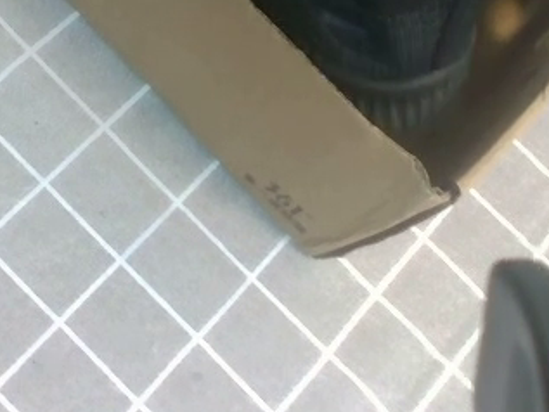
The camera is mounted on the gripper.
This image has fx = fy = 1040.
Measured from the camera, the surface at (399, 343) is 501 millimetres away.
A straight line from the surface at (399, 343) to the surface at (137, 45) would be 184 millimetres long.
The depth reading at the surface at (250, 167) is 469 millimetres.
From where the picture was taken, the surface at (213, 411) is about 459 millimetres away.
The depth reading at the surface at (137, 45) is 465 millimetres.
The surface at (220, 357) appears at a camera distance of 467 millimetres.
